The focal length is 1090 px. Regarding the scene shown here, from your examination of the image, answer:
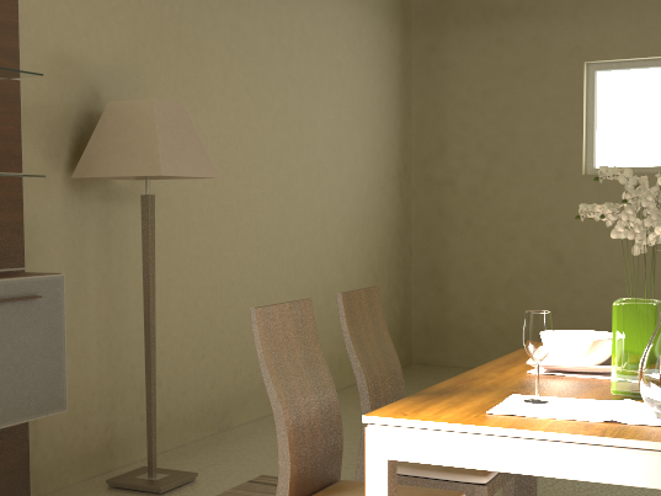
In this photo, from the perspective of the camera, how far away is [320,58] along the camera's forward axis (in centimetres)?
741

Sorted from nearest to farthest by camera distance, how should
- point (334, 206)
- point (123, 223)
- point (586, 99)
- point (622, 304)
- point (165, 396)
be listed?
point (622, 304) < point (123, 223) < point (165, 396) < point (334, 206) < point (586, 99)

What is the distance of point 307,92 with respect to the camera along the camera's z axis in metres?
7.23

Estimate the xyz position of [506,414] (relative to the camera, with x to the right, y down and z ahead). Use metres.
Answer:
(0.42, 0.40, 2.64)

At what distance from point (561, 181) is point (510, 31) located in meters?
1.24

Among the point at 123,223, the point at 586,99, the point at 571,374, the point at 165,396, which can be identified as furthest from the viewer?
the point at 586,99

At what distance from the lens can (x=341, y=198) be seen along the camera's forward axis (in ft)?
25.4

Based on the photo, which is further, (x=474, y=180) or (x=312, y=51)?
(x=474, y=180)

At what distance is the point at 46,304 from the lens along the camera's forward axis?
4.28 m

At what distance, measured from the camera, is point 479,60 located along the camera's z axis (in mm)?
8732

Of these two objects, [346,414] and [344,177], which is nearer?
[346,414]

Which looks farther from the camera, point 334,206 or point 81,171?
point 334,206

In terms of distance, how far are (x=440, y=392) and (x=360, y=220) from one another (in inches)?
201

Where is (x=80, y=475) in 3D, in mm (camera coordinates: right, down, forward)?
(-1186, 1081, 5085)

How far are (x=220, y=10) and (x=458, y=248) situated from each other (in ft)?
11.1

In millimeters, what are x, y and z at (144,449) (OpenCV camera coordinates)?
(-961, 1044, 5564)

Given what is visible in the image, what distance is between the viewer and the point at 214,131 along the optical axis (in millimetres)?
6172

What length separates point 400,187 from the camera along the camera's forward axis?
877cm

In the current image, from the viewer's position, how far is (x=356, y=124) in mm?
7957

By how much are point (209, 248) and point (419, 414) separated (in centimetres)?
362

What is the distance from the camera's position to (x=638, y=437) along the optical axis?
239cm

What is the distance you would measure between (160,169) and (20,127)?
62cm

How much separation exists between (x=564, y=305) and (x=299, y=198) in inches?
99.7
